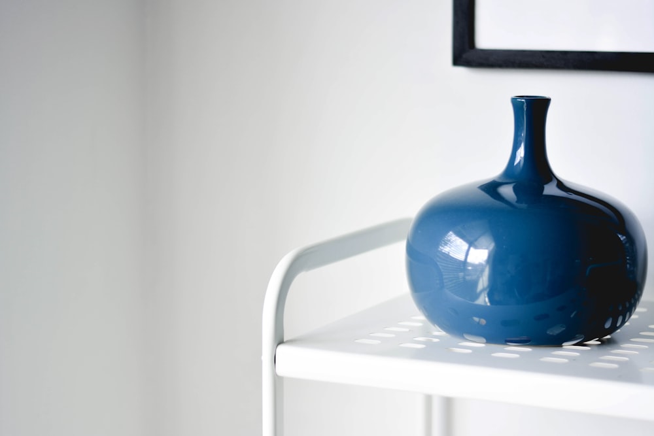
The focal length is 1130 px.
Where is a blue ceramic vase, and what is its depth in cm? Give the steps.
Location: (526, 253)
Edge pixels: (408, 245), (645, 261)
Size in pixels = sqrt((645 - 408)**2 + (261 - 245)**2) = 238 px
True size ~ 20.0 cm
Depth = focal length * true size / size in pixels = 1130 * 20.0 / 238 = 95.0 cm
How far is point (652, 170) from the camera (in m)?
1.209
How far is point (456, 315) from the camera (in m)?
0.962
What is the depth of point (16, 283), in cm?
122.8
